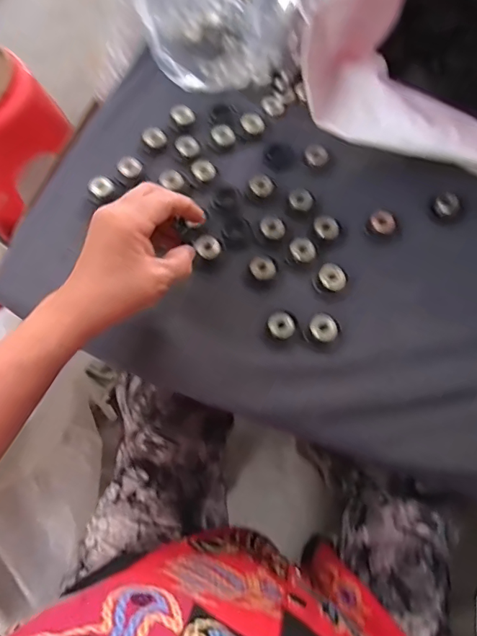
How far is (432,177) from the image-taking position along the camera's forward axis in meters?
0.450

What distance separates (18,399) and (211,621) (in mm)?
191

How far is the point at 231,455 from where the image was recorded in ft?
2.800

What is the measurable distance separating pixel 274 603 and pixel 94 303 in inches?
9.86

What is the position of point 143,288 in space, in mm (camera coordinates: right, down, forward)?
(-70, -22, 337)

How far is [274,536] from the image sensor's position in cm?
75.3

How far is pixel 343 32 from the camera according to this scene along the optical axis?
1.367 ft

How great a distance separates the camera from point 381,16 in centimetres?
42.0

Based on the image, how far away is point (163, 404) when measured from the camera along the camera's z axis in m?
0.458

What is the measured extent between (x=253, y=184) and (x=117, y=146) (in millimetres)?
174

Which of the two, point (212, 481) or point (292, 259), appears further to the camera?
point (212, 481)

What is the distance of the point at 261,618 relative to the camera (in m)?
0.303

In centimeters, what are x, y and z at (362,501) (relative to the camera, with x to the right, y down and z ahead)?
(12.1, 17.9, 44.5)

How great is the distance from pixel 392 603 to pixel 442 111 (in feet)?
1.431

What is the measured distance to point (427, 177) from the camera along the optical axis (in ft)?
1.481

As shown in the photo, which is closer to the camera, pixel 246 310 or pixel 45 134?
pixel 246 310

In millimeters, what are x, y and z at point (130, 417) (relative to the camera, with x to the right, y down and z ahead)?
(-112, 103, 471)

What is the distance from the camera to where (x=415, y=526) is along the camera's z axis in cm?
39.9

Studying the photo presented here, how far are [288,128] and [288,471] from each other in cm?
56.4

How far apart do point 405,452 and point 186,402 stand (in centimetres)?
21.3

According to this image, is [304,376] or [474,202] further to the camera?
[474,202]

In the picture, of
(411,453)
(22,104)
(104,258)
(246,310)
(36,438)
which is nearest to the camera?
(104,258)

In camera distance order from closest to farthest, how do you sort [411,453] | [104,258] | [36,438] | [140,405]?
[104,258] → [411,453] → [140,405] → [36,438]
